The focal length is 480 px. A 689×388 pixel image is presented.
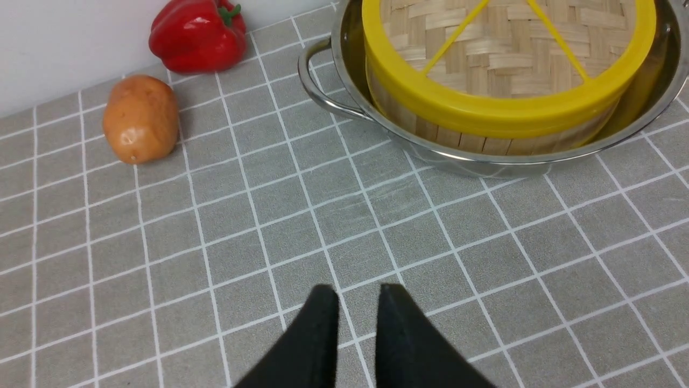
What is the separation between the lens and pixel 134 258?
1.322ft

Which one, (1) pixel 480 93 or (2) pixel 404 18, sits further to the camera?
(2) pixel 404 18

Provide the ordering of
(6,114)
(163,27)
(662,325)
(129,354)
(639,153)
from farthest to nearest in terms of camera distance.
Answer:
(6,114) > (163,27) > (639,153) > (129,354) > (662,325)

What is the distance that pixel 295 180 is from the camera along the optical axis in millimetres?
424

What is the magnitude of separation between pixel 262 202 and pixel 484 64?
0.209 metres

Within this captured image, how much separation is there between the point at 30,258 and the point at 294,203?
0.749 feet

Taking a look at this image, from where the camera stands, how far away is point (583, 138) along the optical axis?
0.368 meters

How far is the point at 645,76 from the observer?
378 mm

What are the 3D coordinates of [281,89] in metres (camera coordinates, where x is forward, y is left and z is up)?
(0.479, 0.065, 0.109)

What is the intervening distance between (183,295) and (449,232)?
0.215m

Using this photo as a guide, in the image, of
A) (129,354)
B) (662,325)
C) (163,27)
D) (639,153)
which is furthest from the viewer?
(163,27)

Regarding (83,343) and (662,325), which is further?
(83,343)

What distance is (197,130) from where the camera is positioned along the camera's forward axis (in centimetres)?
46.4

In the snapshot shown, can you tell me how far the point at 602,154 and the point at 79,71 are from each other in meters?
0.508

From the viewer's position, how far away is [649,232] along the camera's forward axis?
0.369 meters

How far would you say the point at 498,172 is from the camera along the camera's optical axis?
36.5 centimetres

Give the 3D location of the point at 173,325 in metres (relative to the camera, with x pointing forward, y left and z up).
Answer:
(0.371, 0.132, -0.096)

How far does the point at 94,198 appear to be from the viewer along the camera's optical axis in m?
0.438

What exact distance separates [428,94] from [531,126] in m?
0.075

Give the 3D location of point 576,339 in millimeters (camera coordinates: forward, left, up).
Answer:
(337, -158, -96)

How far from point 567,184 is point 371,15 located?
207 mm

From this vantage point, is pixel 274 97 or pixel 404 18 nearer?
pixel 404 18

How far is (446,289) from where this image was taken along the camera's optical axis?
1.191 ft
